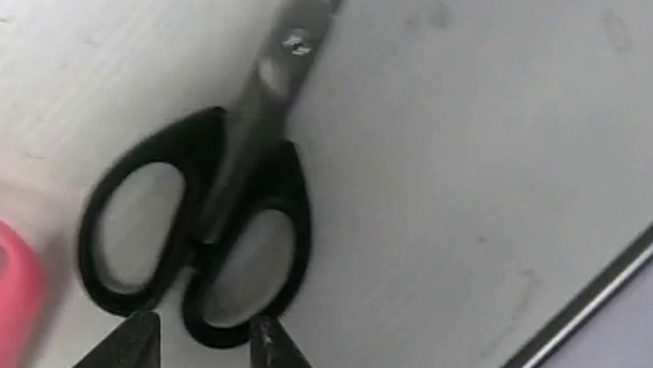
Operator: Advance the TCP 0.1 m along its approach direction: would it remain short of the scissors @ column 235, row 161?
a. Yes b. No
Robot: b
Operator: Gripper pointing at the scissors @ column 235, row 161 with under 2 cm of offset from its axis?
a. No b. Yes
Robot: b
